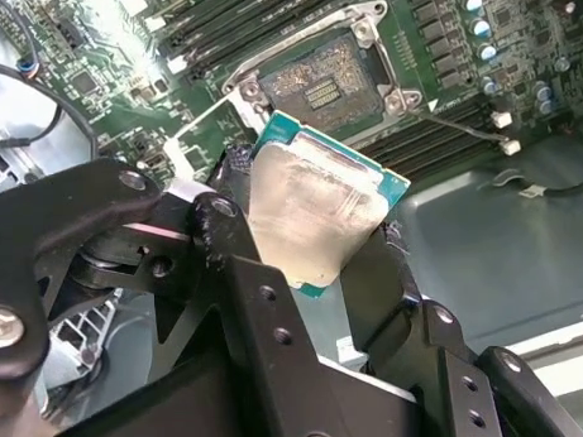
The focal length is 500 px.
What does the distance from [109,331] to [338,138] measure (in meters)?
0.235

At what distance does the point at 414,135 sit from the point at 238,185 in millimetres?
209

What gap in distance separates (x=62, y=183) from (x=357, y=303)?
8.6 centimetres

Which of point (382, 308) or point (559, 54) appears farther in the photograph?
point (559, 54)

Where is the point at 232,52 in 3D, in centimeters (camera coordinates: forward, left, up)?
(28.5, 3.3, 9.3)

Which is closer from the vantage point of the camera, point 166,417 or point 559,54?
point 166,417

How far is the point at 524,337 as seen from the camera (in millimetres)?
214

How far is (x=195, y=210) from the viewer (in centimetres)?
11.2

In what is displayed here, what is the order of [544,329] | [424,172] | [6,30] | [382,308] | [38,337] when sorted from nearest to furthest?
1. [38,337]
2. [382,308]
3. [544,329]
4. [6,30]
5. [424,172]

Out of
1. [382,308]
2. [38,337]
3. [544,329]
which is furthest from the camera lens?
[544,329]

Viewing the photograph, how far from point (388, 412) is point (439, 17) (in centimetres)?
24.9

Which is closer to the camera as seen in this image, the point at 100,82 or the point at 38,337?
the point at 38,337

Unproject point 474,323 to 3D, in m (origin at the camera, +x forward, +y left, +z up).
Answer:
(0.240, -0.088, -0.051)

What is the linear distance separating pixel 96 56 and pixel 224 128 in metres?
0.084

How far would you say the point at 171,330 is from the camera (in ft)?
0.341

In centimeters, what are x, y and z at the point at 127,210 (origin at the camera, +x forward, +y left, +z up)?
(9.6, 3.2, 0.2)

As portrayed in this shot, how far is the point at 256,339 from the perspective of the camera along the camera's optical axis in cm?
7.4

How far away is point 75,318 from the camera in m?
0.327

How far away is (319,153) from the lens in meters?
0.139

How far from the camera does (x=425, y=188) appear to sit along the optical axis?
337mm

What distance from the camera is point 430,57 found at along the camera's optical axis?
29.1cm

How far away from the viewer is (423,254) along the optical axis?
11.62 inches

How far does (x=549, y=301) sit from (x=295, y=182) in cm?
15.5
